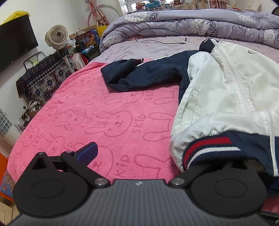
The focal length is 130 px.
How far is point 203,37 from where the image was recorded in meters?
0.738

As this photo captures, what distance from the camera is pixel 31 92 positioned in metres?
0.946

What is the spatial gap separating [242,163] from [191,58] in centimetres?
39.5

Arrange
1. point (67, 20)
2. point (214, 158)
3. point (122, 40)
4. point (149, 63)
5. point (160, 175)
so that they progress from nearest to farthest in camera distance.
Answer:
point (214, 158)
point (160, 175)
point (149, 63)
point (122, 40)
point (67, 20)

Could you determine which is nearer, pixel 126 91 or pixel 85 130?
pixel 85 130

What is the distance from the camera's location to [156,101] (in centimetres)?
30.3

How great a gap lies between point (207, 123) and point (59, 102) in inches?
17.98

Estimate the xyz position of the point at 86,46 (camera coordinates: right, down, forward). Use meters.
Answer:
(-0.809, -1.006, 1.670)

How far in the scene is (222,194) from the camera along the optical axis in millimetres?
41

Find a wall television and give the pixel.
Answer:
[15, 47]

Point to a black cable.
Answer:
(179,43)

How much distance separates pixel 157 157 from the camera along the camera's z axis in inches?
7.61

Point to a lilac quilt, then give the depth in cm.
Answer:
[200,23], 68.2 cm

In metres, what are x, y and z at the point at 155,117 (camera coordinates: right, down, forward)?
(0.032, 0.008, 0.263)

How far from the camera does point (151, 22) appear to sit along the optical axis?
2.695ft

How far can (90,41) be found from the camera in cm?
169.8

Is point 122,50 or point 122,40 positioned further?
point 122,40

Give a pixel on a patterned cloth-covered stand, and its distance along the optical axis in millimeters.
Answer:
(43,75), 1071 millimeters

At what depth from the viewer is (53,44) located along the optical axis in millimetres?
1031

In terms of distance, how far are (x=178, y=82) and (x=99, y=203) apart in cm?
35.1

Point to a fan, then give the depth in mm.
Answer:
(56, 36), 1021 mm

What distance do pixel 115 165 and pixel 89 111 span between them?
183 mm

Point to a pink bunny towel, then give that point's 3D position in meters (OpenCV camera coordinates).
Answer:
(108,118), at (-0.072, 0.012, 0.291)
